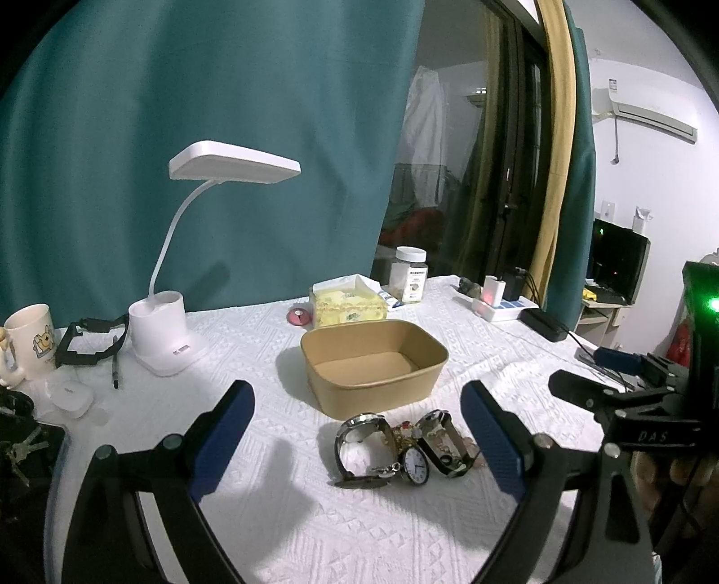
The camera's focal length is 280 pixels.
Give the pixel coordinates of the brown paper tray.
Answer:
(375, 364)
Is there a white textured tablecloth in this image?
Answer:
yes
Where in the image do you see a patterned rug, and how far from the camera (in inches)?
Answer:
No patterned rug in view, so I can't say.
Find the white desk lamp and give the pixel.
Answer:
(160, 326)
Find a silver-cased wristwatch and give the pixel.
Answer:
(360, 431)
